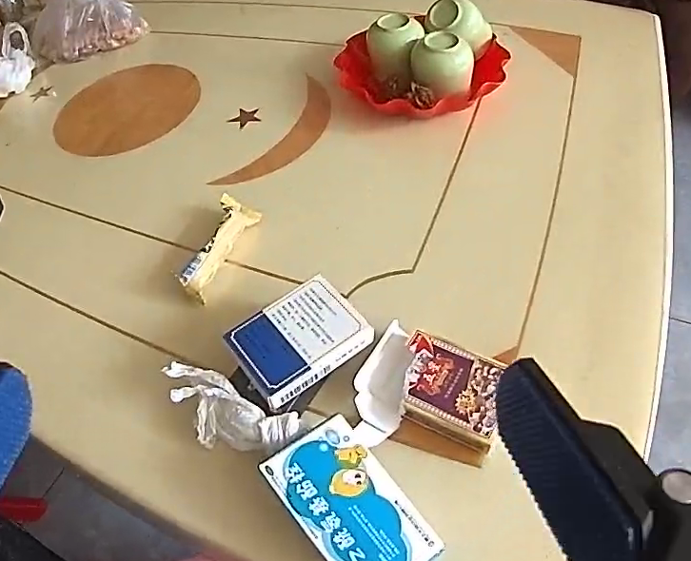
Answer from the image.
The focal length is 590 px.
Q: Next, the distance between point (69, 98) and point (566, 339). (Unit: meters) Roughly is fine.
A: ~0.70 m
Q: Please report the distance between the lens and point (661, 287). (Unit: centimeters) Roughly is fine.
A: ~44 cm
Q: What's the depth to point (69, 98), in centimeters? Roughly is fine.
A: ~72 cm
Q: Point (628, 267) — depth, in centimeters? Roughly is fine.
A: ~46 cm
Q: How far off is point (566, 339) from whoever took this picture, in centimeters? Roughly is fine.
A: ~43 cm
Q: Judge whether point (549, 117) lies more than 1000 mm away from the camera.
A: no
